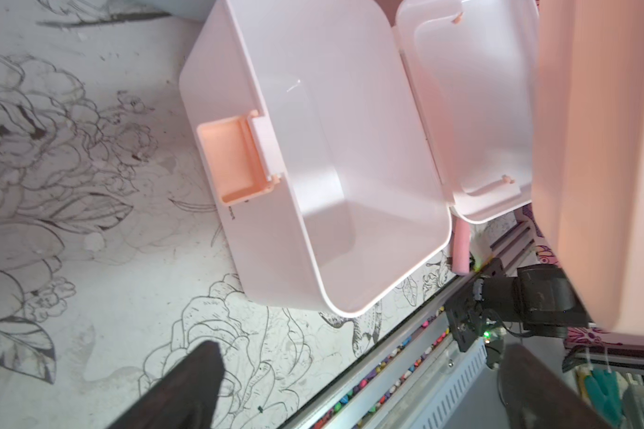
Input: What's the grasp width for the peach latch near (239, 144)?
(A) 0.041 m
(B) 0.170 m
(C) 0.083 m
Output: A
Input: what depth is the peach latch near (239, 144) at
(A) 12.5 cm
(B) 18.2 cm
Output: B
